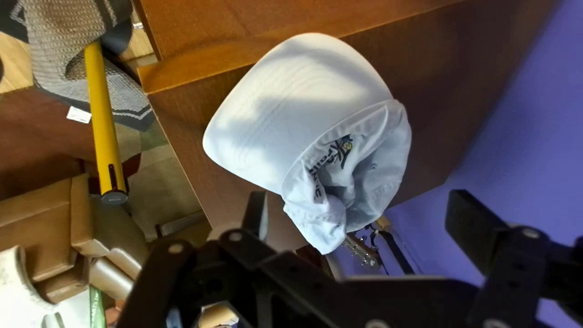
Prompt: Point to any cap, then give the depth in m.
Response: (296, 110), 0.241 m

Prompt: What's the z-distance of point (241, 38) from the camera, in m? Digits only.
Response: 0.266

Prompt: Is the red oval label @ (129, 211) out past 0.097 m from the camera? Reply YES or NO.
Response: no red oval label in view

